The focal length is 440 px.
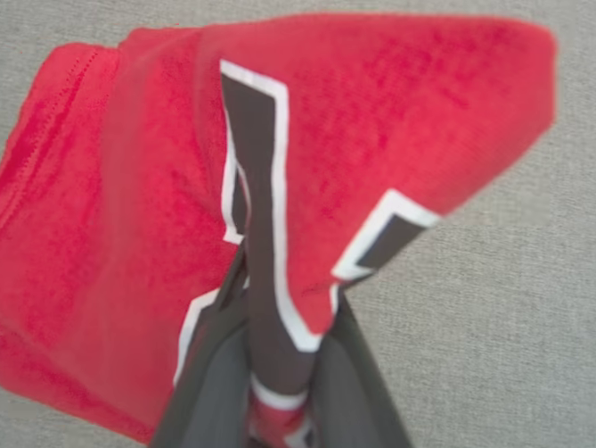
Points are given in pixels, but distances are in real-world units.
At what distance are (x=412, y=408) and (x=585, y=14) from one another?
0.28 metres

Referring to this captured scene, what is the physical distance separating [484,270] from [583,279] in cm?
6.0

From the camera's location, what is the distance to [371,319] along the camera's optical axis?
0.747 feet

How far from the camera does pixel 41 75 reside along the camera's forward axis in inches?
8.16

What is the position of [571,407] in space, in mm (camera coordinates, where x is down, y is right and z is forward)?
(96, 143, 243)

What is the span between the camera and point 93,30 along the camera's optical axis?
23.1 centimetres

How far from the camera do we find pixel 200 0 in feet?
0.81

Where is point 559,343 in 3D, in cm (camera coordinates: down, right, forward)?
(6.4, 13.9, 24.7)

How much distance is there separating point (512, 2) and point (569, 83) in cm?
6.4

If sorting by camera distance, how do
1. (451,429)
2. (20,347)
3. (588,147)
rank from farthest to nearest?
1. (588,147)
2. (451,429)
3. (20,347)

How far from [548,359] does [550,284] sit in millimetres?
40

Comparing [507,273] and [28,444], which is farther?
[507,273]

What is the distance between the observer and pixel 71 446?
19.9 centimetres

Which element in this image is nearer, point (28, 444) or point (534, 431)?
point (28, 444)

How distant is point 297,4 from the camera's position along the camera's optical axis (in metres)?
0.26

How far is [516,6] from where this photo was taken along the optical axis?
288mm

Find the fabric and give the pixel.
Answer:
[373,115]

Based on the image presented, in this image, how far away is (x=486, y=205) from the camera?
0.25m
